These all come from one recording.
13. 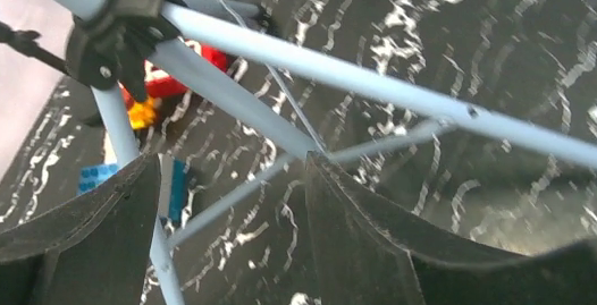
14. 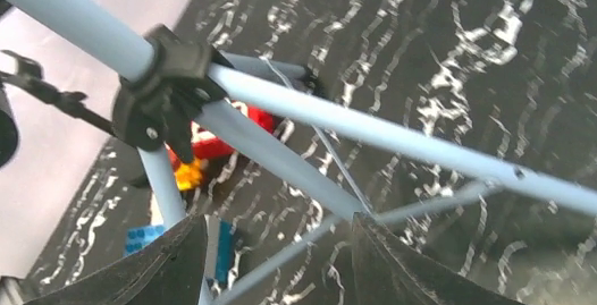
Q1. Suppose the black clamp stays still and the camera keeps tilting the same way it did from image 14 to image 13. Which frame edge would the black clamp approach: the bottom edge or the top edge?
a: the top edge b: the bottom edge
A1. a

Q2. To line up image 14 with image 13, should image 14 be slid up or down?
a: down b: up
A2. b

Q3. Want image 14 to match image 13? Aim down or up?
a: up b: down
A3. b

